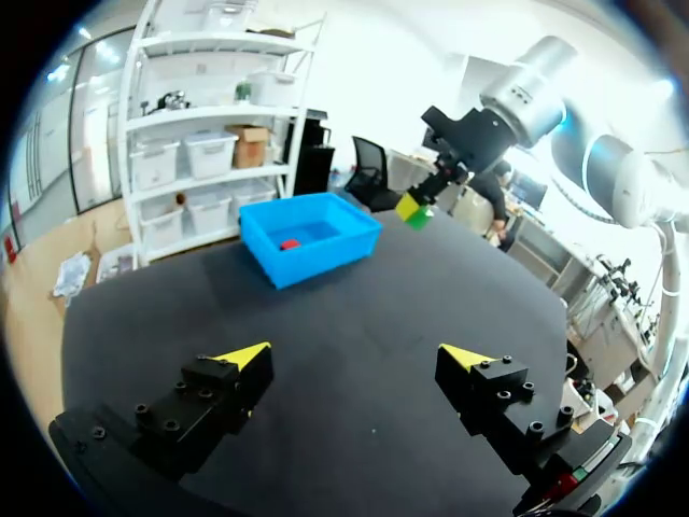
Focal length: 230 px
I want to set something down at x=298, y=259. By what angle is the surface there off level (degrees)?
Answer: ~86 deg
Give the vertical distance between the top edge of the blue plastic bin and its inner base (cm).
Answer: ~7 centimeters
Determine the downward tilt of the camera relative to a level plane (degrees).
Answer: ~35 deg
